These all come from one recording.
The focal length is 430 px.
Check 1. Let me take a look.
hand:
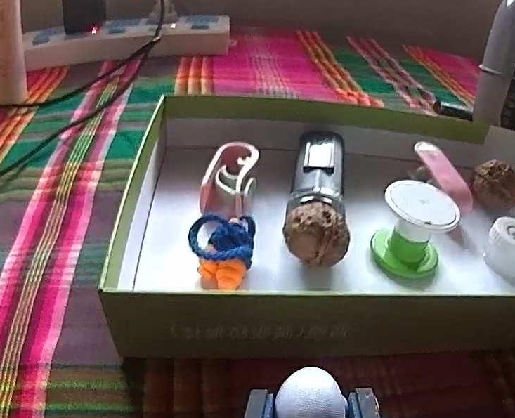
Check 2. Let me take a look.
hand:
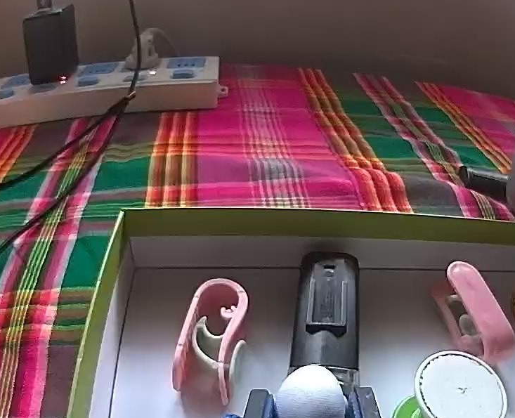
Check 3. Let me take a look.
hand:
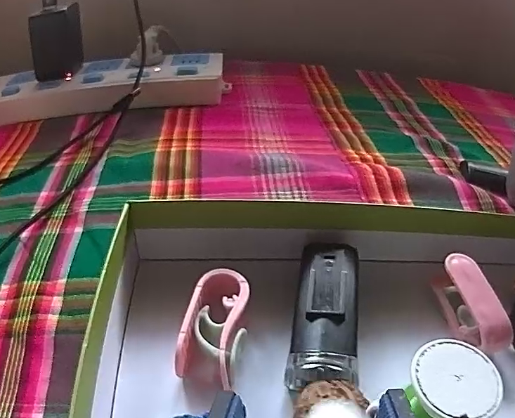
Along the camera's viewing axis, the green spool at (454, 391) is twelve centimetres out.
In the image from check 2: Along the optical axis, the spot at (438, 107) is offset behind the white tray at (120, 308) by twenty-five centimetres.
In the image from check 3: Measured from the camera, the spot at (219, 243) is twenty centimetres away.
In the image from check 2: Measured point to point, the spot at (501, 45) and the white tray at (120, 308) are fifty-nine centimetres apart.
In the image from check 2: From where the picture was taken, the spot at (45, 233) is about twenty-two centimetres away.
